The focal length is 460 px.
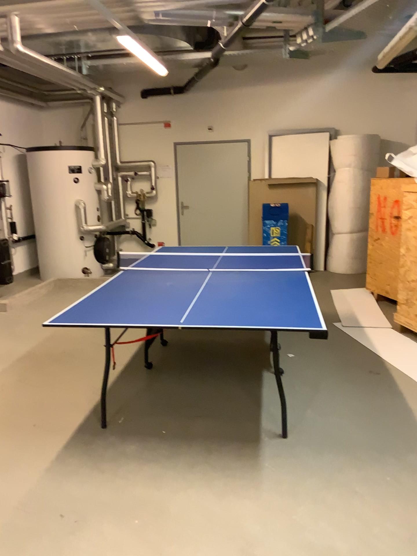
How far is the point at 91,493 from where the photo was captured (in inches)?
89.5

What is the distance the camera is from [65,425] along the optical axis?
289cm

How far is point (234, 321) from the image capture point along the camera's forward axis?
2.39 meters

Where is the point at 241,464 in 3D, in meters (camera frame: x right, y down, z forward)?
(0.18, 1.03, 2.46)

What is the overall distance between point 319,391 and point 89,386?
1677 mm

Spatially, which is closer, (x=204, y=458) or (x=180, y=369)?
(x=204, y=458)

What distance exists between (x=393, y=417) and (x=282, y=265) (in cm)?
138

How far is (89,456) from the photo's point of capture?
2572 millimetres

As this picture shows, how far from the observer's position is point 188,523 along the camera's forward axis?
206 centimetres

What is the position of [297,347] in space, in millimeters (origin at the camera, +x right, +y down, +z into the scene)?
(797, 670, 4090)

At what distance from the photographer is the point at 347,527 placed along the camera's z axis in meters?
2.01

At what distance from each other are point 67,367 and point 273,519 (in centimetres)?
226

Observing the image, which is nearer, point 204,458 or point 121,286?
point 204,458

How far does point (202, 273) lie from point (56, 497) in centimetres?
180

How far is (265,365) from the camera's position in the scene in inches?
148

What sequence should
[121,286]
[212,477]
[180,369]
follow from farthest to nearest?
[180,369], [121,286], [212,477]

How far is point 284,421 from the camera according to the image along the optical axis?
107 inches

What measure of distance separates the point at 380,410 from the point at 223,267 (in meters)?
1.53

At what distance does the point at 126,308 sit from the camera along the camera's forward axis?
270cm

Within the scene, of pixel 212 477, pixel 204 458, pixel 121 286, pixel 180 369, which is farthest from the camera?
pixel 180 369

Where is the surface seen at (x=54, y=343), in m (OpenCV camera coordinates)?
(-1.44, 0.67, 4.33)

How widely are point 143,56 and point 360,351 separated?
359 centimetres
